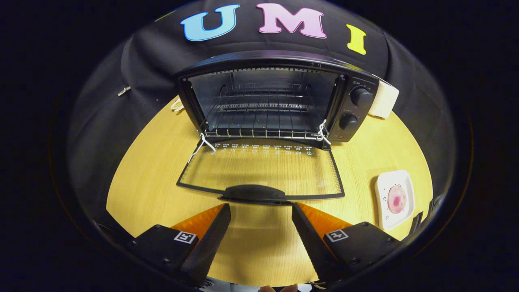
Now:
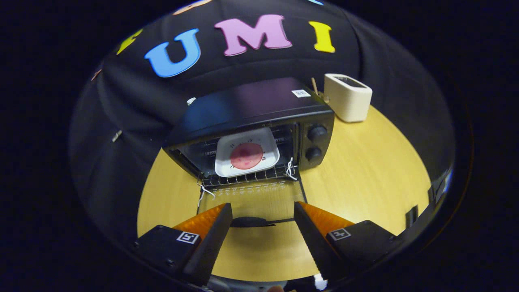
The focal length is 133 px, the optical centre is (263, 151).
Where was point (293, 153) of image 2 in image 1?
[329, 114]
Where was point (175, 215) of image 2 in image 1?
[155, 177]
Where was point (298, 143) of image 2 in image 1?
[338, 101]
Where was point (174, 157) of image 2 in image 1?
[182, 90]
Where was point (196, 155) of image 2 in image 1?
[207, 101]
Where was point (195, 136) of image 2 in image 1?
[224, 60]
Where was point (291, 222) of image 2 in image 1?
[311, 203]
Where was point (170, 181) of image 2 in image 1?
[163, 136]
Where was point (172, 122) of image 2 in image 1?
hidden
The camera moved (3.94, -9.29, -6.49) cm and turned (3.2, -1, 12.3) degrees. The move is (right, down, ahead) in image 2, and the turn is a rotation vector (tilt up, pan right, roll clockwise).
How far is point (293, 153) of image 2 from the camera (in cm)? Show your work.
Same point in image 1: (329, 114)
Lens distortion: too large to triangulate
Depth by eye ~ 27.6 cm
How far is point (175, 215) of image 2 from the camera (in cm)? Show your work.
Same point in image 1: (155, 177)
Lens distortion: too large to triangulate
Depth by eye ~ 29.2 cm
